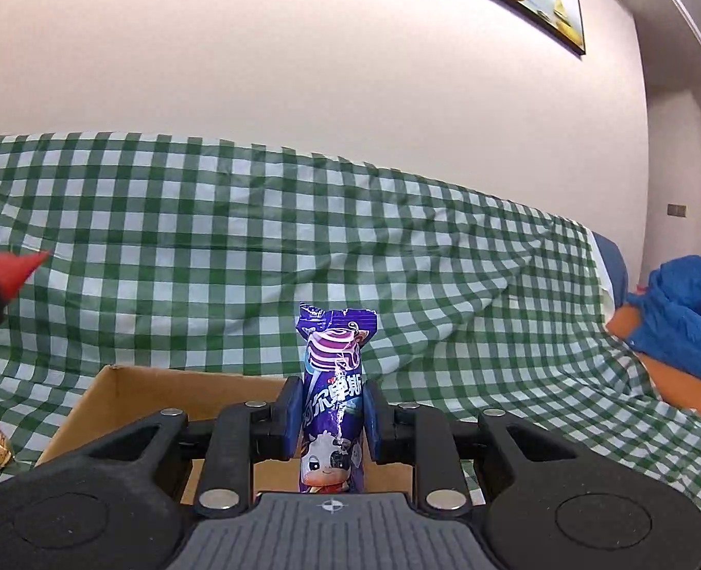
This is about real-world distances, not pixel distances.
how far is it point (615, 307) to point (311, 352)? 123.5 centimetres
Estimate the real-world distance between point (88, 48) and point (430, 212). 85.7 centimetres
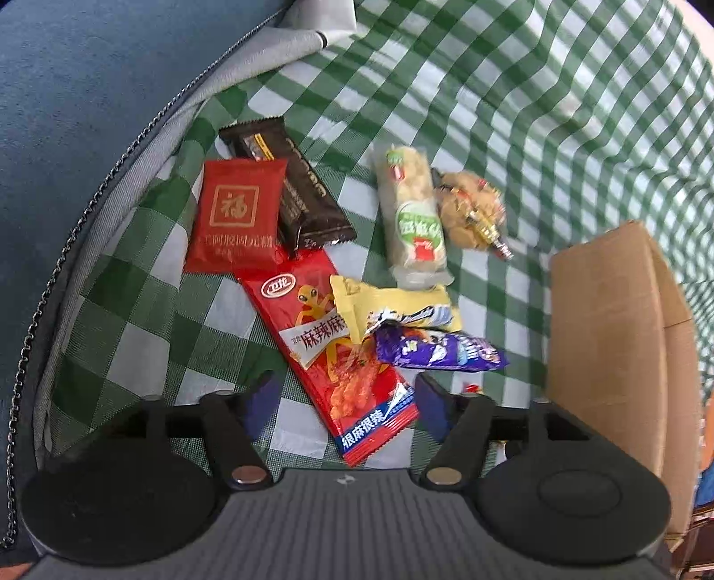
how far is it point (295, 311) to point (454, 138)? 27.5 centimetres
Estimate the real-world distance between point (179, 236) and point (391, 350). 14.1 centimetres
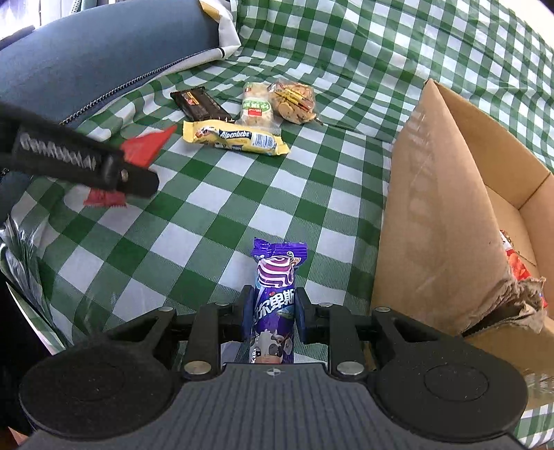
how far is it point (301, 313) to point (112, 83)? 38.1 centimetres
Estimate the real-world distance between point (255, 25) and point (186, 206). 50.9 centimetres
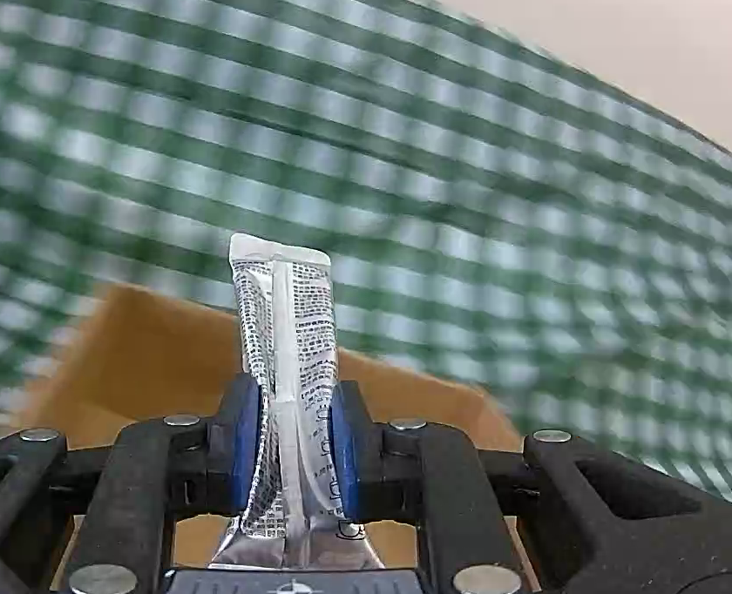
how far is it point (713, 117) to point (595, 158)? 35.7 centimetres
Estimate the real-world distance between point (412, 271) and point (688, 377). 45.9 centimetres
